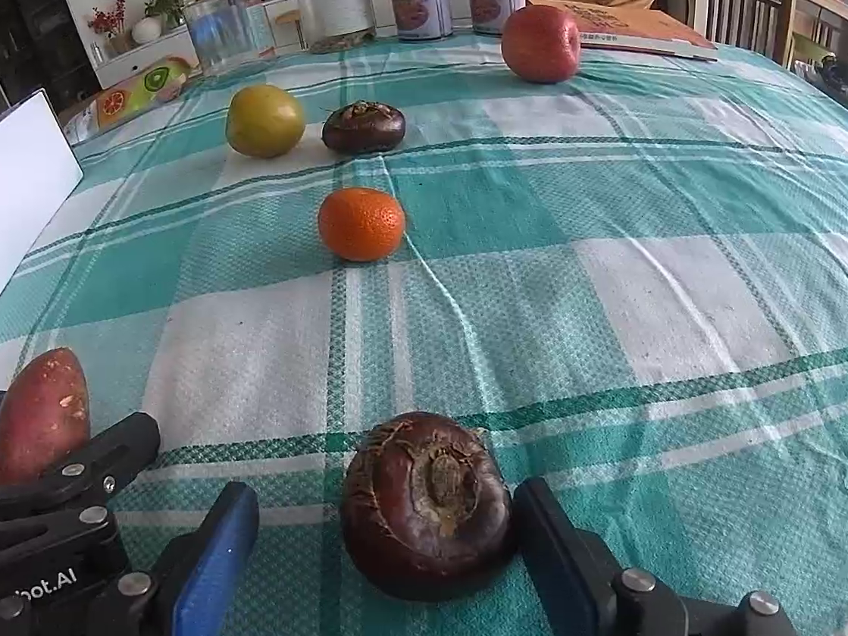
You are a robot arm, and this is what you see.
**Question:** Suppose a sound pulse were emitted from the camera. Which would it hit sooner, the yellow-green fruit at 266,120 or the sweet potato at 39,416?
**Answer:** the sweet potato

**Question:** If a depth cutoff kept only the closer of the red apple at 540,42 and the sweet potato at 39,416, would the red apple at 540,42 be cut out?
**Answer:** yes

**Question:** Dragging the yellow-green fruit at 266,120 to the right in the image: toward the centre or away from the centre?
**Answer:** toward the centre

**Question:** Would pushing the sweet potato at 39,416 away from the orange tangerine at 362,224 send it rightward in this image?
**Answer:** no

**Question:** Which direction, right or left, would the yellow-green fruit at 266,120 need to go to end up on the other side of the sweet potato at 39,416 as seen by the camera?
**Answer:** left

**Question:** Which way should I push the red apple at 540,42 to get it farther from the orange tangerine at 362,224: left or right, from the camera's view?
**Answer:** right

